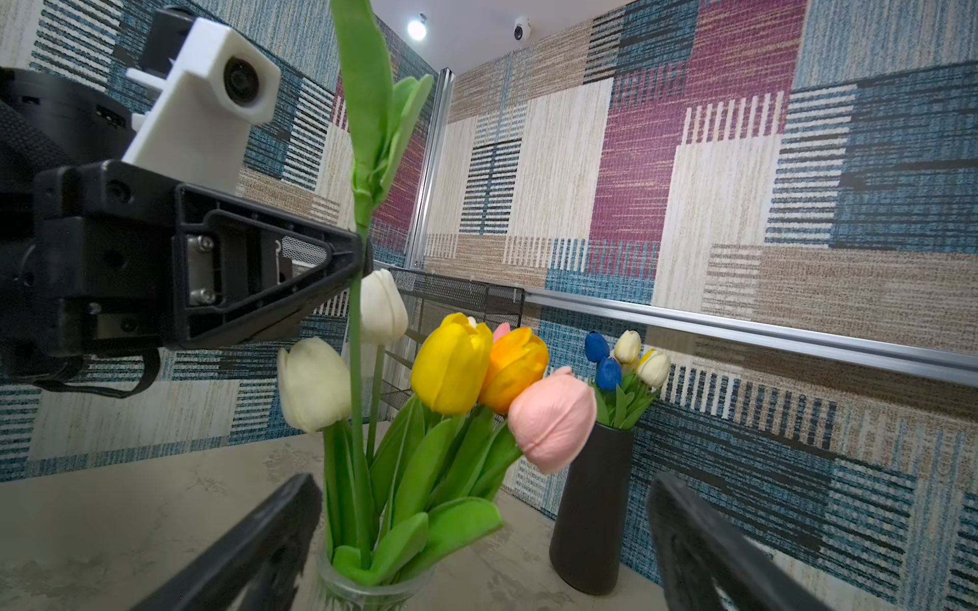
**Question:** Judging sizes from this photo as if everything were the same distance away, would you overestimate or underestimate the size of the blue tulip seen at [596, 344] relative to the white tulip seen at [314, 374]?
**Answer:** Underestimate

**Question:** If you trim the photo inward from its right edge, which gets cut off first, the pink tulip seen at [555, 410] or the white tulip seen at [314, 374]?
**Answer:** The pink tulip

**Question:** Does moving the blue tulip seen at [596, 344] a short way to the left in the image take it farther from the white tulip seen at [314, 374]?
**Answer:** No

